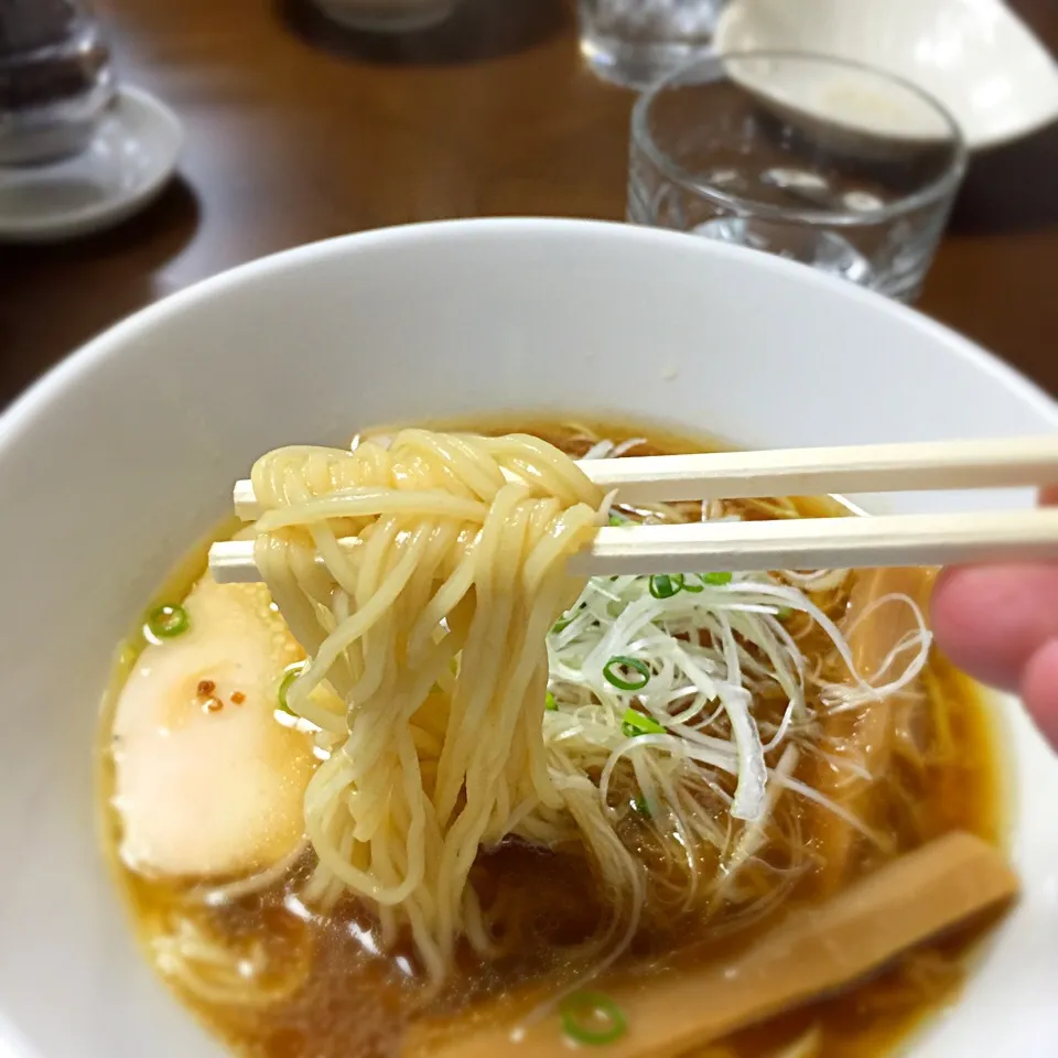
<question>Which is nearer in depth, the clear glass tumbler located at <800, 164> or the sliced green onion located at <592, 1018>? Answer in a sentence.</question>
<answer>Between the clear glass tumbler located at <800, 164> and the sliced green onion located at <592, 1018>, the lens is nearest to the sliced green onion.</answer>
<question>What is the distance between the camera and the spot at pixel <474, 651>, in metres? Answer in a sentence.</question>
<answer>The spot at pixel <474, 651> lies at roughly 0.217 metres from the camera.</answer>
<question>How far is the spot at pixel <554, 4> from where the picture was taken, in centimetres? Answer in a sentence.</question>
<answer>From the viewpoint of this photo, the spot at pixel <554, 4> is 46.1 centimetres away.</answer>
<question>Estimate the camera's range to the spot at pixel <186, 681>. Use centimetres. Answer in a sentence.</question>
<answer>The distance from the camera to the spot at pixel <186, 681> is 27.4 centimetres.</answer>
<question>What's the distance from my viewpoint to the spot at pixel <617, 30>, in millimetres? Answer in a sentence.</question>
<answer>Relative to the camera, the spot at pixel <617, 30> sits at a depth of 438 millimetres.</answer>
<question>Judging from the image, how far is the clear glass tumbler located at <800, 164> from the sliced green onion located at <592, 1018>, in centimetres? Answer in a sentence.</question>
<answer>The direct distance between the clear glass tumbler located at <800, 164> and the sliced green onion located at <592, 1018> works out to 22.3 centimetres.</answer>
